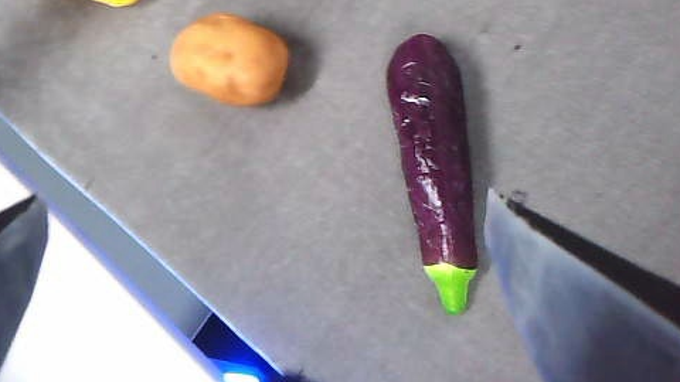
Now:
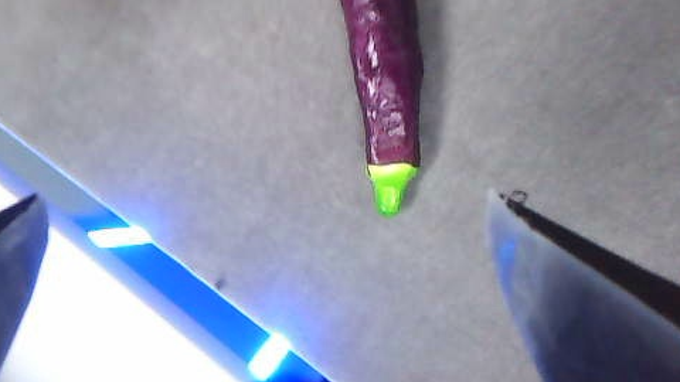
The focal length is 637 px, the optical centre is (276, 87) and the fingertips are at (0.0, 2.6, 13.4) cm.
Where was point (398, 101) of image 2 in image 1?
[462, 207]
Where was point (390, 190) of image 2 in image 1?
[453, 290]
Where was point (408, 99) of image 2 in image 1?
[466, 207]
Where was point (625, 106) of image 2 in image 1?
[671, 227]
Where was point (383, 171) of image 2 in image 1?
[439, 269]
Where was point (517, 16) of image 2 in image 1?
[573, 144]
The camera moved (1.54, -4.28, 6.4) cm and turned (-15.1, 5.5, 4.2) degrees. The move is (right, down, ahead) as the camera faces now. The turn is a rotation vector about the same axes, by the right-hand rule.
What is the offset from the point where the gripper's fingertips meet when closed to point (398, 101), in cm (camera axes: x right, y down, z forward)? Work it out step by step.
Match in image 1: (462, 207)
Lens distortion: small
Without the rotation = (462, 207) rotated by (15.1, -5.5, -4.2) degrees = (397, 26)
Parallax in y = 26 − 101 = -75 px
Pixels from centre = 26 − 87 = -61 px
Depth = (focal length × move down − pixels from centre × move ahead) ÷ parallax = (637 × (-4.28) − (-61) × 6.4) ÷ (-75) = (-2726.36 − (-390.4)) ÷ (-75) = -2335.96 ÷ (-75) = 31.1 cm
Right of the camera = (x − centre x) × depth ÷ focal length = (398 − 276) × 31.1 ÷ 637 = 6.0 cm
Down from the camera = (y − centre y) × depth ÷ focal length = (101 − 87) × 31.1 ÷ 637 = 0.7 cm
Offset = (right, down, depth) − fingertips = (6.0, 0.7, 31.1) − (0.0, 2.6, 13.4) = (6.0, -1.9, 17.7) cm
Is that point where the fingertips would close? no
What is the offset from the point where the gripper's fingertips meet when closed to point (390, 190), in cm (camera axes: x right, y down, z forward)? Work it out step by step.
Match in image 1: (453, 290)
Lens distortion: small
Without the rotation = (453, 290) rotated by (15.1, -5.5, -4.2) degrees = (390, 103)
Parallax in y = 103 − 190 = -87 px
Pixels from centre = 103 − 87 = 16 px
Depth = (focal length × move down − pixels from centre × move ahead) ÷ parallax = (637 × (-4.28) − 16 × 6.4) ÷ (-87) = (-2726.36 − 102.4) ÷ (-87) = -2828.76 ÷ (-87) = 32.5 cm
Right of the camera = (x − centre x) × depth ÷ focal length = (390 − 276) × 32.5 ÷ 637 = 5.8 cm
Down from the camera = (y − centre y) × depth ÷ focal length = (190 − 87) × 32.5 ÷ 637 = 5.3 cm
Offset = (right, down, depth) − fingertips = (5.8, 5.3, 32.5) − (0.0, 2.6, 13.4) = (5.8, 2.7, 19.1) cm
Is that point where the fingertips would close? no
